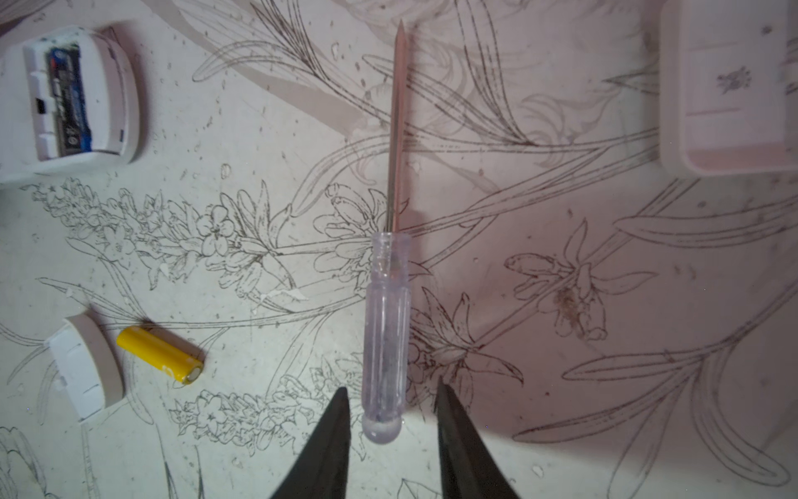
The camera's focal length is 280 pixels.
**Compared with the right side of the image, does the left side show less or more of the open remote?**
more

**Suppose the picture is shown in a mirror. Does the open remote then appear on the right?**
yes

